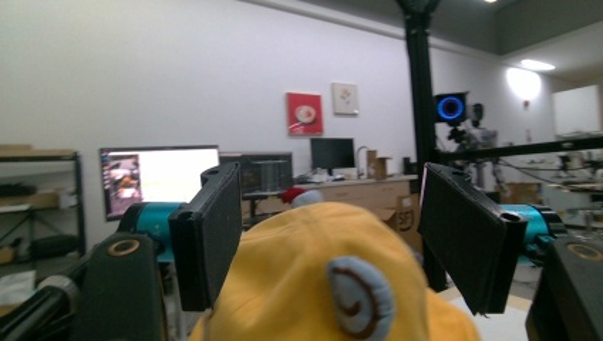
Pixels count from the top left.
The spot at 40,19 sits 101.0 in from the camera.
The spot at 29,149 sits 91.3 in from the camera.
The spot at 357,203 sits 135.3 in from the camera.
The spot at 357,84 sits 166.6 in from the camera.
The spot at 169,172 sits 66.6 in from the camera.
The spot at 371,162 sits 142.8 in from the camera.
